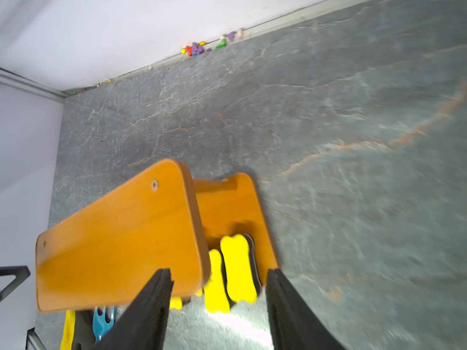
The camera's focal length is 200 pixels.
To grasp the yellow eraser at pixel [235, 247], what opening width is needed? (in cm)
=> The yellow eraser at pixel [235, 247]: about 3.3 cm.
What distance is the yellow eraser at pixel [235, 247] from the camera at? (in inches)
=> I'd estimate 9.7 in.
